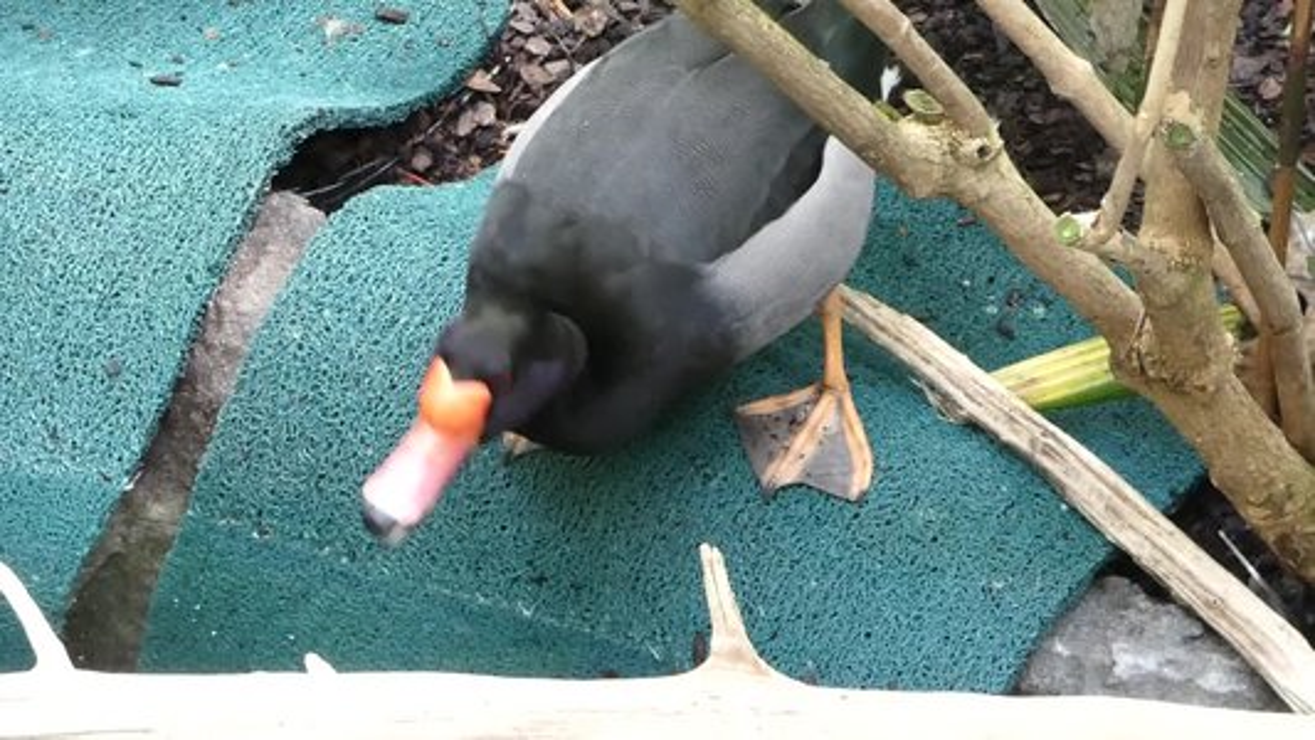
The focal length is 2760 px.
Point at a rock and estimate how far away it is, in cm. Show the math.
Pixel: (183, 445)
Opposite edges: (85, 662), (292, 198)
Size in the image = sqrt((292 - 85)**2 + (662 - 198)**2) = 508 px
Real size ~ 21.0 cm
Distance = focal length * real size / size in the image = 2760 * 21.0 / 508 = 114.1 cm
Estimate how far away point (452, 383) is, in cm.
99.5
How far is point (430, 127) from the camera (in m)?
1.28
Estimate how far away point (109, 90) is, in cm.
122.8
